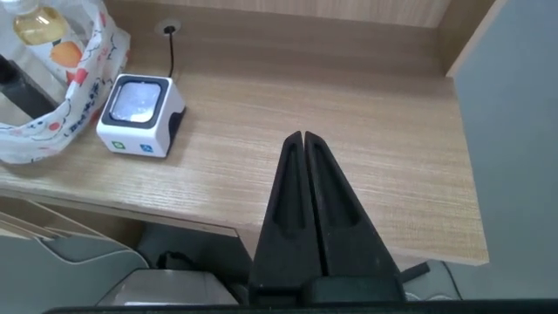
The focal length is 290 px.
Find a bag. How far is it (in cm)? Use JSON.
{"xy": [33, 140], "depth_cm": 40.5}
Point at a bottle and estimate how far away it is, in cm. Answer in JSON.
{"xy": [44, 30], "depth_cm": 39.9}
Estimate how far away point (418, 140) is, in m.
0.460
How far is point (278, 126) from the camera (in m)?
0.475
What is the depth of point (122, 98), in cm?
42.9
